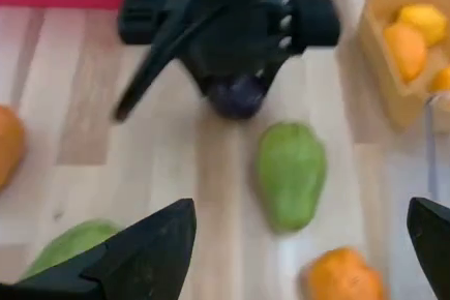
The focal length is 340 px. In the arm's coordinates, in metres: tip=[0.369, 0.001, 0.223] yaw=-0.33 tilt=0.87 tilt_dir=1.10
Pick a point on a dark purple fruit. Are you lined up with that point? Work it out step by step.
Dark purple fruit: at (236, 94)
Where the gripper would land if lowered vertically: (240, 297)
Offset right in the picture ≈ -0.018 m
Offset up in the picture ≈ 0.181 m
Picture right, in the arm's axes = (cos(yaw), sin(yaw)) = (cos(-0.33), sin(-0.33)) = (0.946, -0.324)
Picture up, in the arm's axes = (-sin(yaw), cos(yaw)) = (0.324, 0.946)
Move = offset right × picture right + offset up × picture up = -0.018 × (0.946, -0.324) + 0.181 × (0.324, 0.946) = (0.042, 0.177) m
Goal = tip + move = (0.369, 0.001) + (0.042, 0.177) = (0.411, 0.178) m
Distance to move = √(0.042² + 0.177²) = 0.182 m
Lined up (within 0.02 m)? 0.182 ≥ 0.02, so no
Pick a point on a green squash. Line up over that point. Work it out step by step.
Green squash: at (291, 151)
Where the gripper would land if lowered vertically: (240, 297)
Offset right in the picture ≈ 0.036 m
Offset up in the picture ≈ 0.120 m
Picture right, in the arm's axes = (cos(yaw), sin(yaw)) = (cos(-0.33), sin(-0.33)) = (0.946, -0.324)
Picture up, in the arm's axes = (-sin(yaw), cos(yaw)) = (0.324, 0.946)
Move = offset right × picture right + offset up × picture up = 0.036 × (0.946, -0.324) + 0.120 × (0.324, 0.946) = (0.073, 0.102) m
Goal = tip + move = (0.369, 0.001) + (0.073, 0.102) = (0.442, 0.103) m
Distance to move = √(0.073² + 0.102²) = 0.125 m
Lined up before moving (within 0.02 m)? 0.125 ≥ 0.02, so no
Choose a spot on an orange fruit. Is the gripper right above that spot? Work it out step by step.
Orange fruit: at (403, 37)
Where the gripper would land if lowered vertically: (240, 297)
Offset right in the picture ≈ 0.175 m
Offset up in the picture ≈ 0.285 m
Picture right, in the arm's axes = (cos(yaw), sin(yaw)) = (cos(-0.33), sin(-0.33)) = (0.946, -0.324)
Picture up, in the arm's axes = (-sin(yaw), cos(yaw)) = (0.324, 0.946)
Move = offset right × picture right + offset up × picture up = 0.175 × (0.946, -0.324) + 0.285 × (0.324, 0.946) = (0.258, 0.213) m
Goal = tip + move = (0.369, 0.001) + (0.258, 0.213) = (0.627, 0.214) m
Distance to move = √(0.258² + 0.213²) = 0.335 m
Lined up (within 0.02 m)? 0.335 ≥ 0.02, so no
